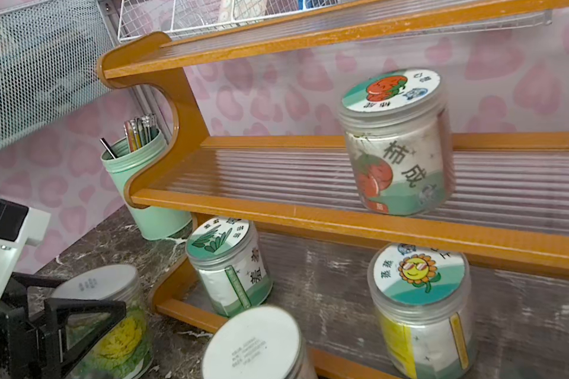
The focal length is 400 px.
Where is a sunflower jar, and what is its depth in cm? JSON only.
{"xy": [418, 276], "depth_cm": 33.2}
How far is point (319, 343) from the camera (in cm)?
43.1
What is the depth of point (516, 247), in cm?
25.6
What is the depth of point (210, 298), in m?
0.478
